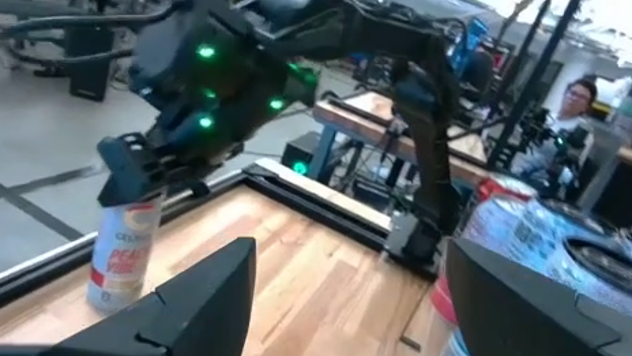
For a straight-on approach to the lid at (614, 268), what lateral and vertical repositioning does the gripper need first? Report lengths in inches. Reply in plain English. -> 5.4 in to the right and 2.3 in down, then it's aligned.
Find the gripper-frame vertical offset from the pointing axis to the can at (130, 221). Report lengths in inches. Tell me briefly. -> You'd move 5.1 in down.
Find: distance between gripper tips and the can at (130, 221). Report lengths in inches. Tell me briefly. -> 15.0 in, roughly.
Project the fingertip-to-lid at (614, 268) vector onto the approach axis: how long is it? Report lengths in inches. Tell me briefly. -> About 3.6 in along the axis.
